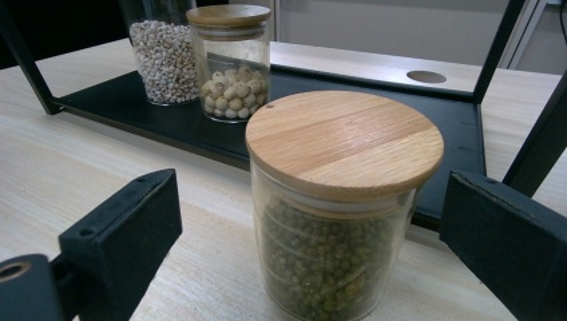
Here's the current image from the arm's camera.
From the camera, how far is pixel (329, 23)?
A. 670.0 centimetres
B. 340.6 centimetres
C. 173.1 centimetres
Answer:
C.
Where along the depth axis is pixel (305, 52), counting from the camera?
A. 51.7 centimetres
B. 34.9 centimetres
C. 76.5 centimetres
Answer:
A.
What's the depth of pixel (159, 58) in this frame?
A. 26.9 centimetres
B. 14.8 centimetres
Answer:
A.
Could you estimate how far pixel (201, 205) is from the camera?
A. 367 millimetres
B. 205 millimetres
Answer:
B.
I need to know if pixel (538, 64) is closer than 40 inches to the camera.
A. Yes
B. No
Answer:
B.
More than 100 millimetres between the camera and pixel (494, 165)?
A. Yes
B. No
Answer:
A.
